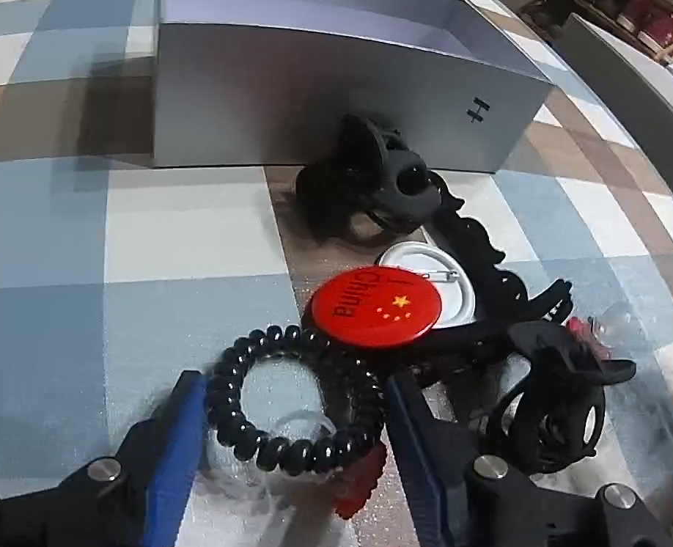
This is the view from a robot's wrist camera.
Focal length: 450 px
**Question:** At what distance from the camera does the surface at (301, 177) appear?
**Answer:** ~174 mm.

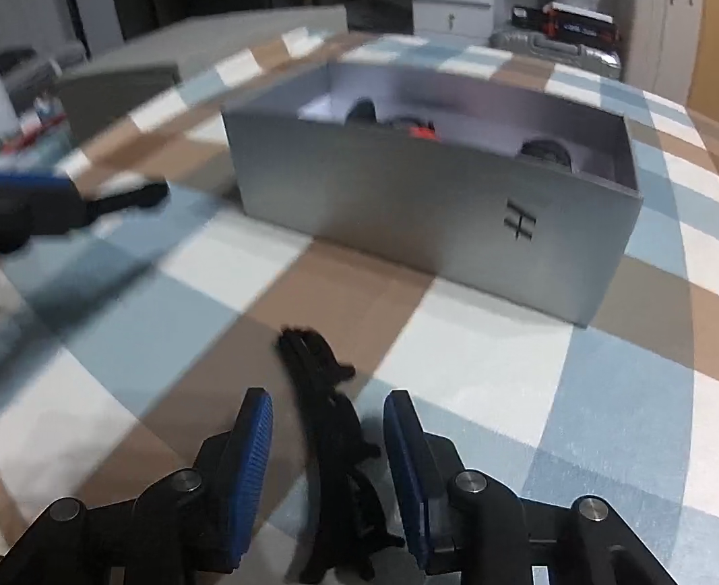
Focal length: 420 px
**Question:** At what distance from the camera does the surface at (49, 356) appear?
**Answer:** ~153 mm.

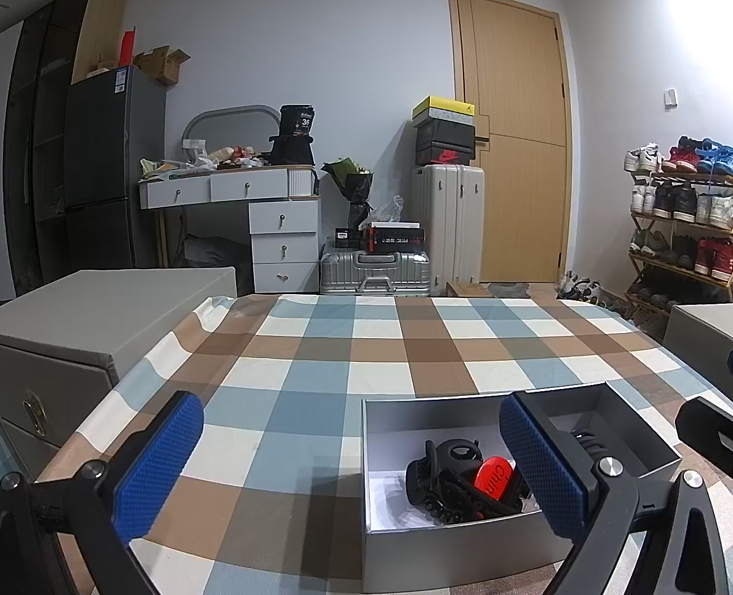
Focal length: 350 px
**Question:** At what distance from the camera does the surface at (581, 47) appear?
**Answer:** ~1664 mm.

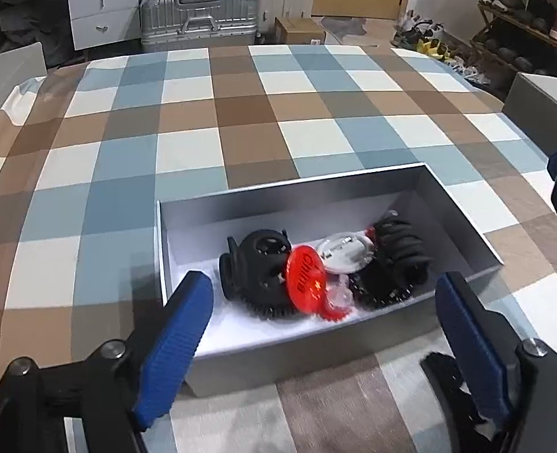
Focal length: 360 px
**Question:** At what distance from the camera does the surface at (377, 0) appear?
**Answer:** ~1989 mm.

